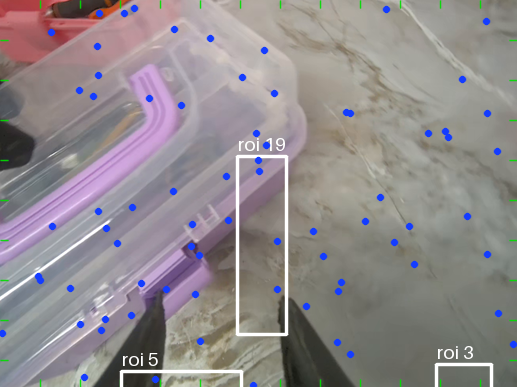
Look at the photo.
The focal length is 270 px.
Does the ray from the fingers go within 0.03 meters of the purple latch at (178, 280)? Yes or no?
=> No.
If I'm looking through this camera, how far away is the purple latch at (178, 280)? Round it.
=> 0.15 meters.
